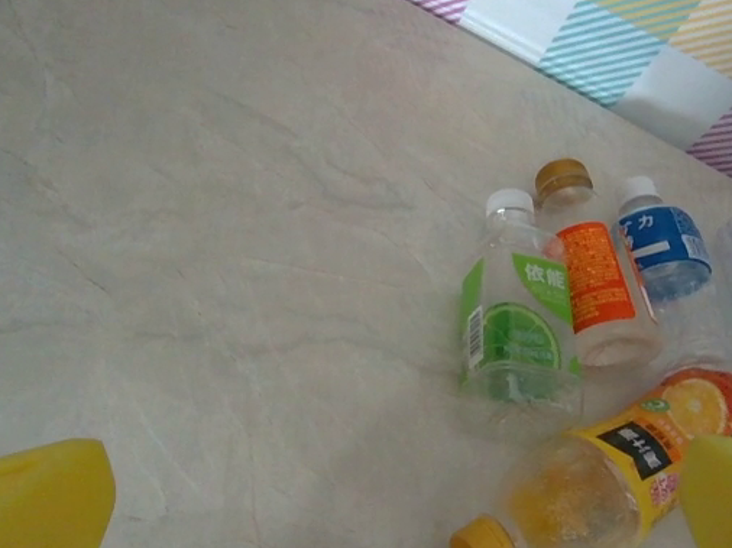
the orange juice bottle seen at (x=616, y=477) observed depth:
0.273 m
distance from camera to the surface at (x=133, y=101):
0.383 m
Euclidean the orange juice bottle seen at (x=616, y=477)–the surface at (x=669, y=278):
0.161 m
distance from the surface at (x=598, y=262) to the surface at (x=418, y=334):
0.121 m
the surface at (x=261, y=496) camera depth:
0.282 m
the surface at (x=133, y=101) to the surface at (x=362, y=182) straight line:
0.163 m
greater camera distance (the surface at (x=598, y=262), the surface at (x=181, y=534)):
the surface at (x=598, y=262)
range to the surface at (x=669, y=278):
0.372 m
